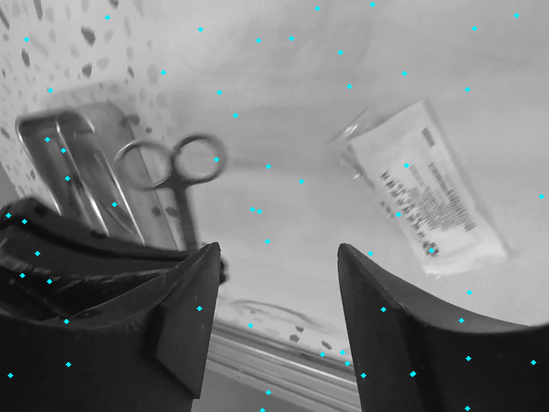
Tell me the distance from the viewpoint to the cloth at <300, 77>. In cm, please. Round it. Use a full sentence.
Looking through the camera, the cloth at <300, 77> is about 25 centimetres away.
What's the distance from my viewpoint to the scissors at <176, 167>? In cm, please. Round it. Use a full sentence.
The depth of the scissors at <176, 167> is 36 centimetres.
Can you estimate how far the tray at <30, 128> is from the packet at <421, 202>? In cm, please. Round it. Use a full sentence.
The distance separating the packet at <421, 202> and the tray at <30, 128> is roughly 45 centimetres.
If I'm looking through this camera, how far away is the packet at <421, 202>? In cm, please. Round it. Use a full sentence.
The distance between the lens and the packet at <421, 202> is 24 centimetres.
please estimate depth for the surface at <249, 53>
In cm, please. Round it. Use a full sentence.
In this image, the depth of the surface at <249, 53> is roughly 26 centimetres.
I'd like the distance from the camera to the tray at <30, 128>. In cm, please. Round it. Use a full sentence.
The depth at the tray at <30, 128> is 41 centimetres.
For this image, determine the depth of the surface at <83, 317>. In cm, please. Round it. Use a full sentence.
The camera sees the surface at <83, 317> at a depth of 7 centimetres.
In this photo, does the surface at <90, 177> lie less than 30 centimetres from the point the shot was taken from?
Nope.
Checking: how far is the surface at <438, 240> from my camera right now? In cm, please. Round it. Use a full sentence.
From where the picture was taken, the surface at <438, 240> is about 25 centimetres away.
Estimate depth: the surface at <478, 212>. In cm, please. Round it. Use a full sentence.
Looking through the camera, the surface at <478, 212> is about 23 centimetres away.
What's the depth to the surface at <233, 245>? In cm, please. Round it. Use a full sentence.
The distance between the camera and the surface at <233, 245> comes out to 38 centimetres.
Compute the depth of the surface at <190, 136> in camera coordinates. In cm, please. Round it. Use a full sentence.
From the lens, the surface at <190, 136> is about 33 centimetres away.
